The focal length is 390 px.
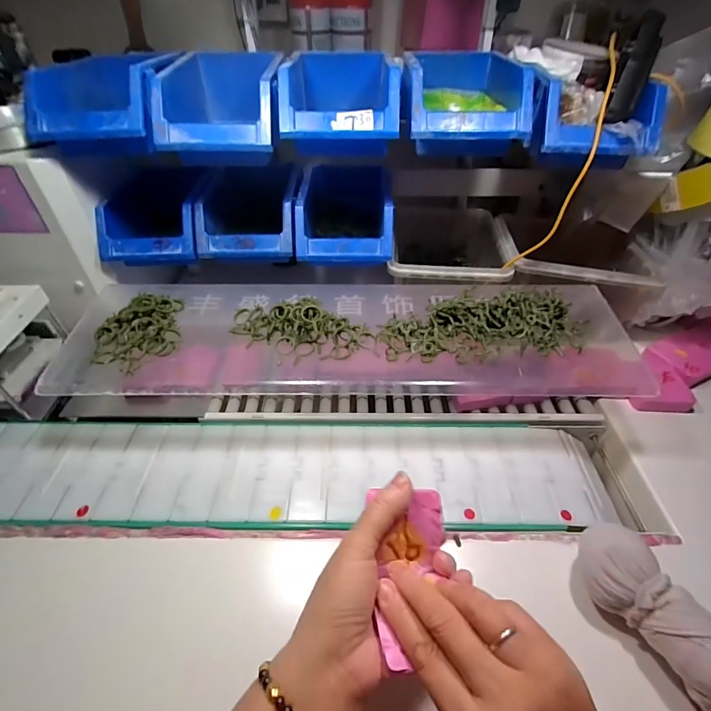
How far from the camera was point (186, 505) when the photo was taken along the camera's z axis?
385 millimetres

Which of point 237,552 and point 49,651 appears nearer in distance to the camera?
point 49,651

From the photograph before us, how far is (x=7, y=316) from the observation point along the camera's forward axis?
440 millimetres

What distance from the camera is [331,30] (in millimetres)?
607

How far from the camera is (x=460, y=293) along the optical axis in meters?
0.473

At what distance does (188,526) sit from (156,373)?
15.3 centimetres

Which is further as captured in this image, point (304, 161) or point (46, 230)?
point (304, 161)

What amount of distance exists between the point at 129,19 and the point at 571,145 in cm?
72.9

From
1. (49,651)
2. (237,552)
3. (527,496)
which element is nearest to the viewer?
(527,496)

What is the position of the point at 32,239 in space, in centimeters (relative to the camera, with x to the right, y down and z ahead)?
(-38.0, -13.6, 45.9)

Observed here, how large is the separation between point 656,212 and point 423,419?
405 millimetres

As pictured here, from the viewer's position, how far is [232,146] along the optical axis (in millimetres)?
409

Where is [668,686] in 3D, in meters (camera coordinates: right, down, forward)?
(0.235, 0.249, 0.293)

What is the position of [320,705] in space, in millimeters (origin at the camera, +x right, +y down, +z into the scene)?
(-19, 186, 208)

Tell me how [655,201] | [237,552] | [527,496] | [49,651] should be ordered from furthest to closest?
[237,552] > [655,201] > [49,651] > [527,496]

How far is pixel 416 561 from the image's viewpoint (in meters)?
0.282

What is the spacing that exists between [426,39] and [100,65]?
1.472 feet

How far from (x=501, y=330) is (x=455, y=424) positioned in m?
0.122

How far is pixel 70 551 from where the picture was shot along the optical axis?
1.503 feet

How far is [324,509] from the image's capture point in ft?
1.262

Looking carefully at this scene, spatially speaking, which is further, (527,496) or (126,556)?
(126,556)

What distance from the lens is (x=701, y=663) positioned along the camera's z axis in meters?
0.267

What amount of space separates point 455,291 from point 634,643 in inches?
14.35
